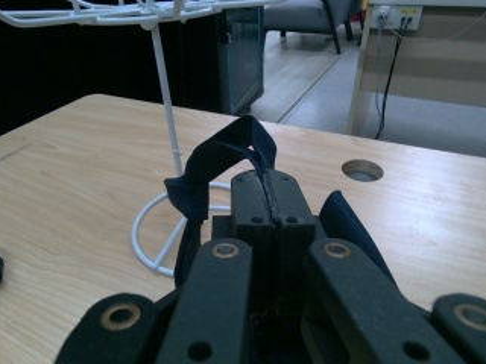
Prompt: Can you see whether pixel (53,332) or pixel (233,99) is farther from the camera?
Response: pixel (233,99)

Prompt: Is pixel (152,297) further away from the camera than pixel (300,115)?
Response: no

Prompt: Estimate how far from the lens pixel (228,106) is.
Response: approx. 1.70 metres

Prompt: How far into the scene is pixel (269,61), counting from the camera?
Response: approx. 2.86 metres

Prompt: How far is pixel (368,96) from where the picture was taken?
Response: approx. 1.58 metres

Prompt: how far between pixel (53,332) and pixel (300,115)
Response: approx. 1.85 metres

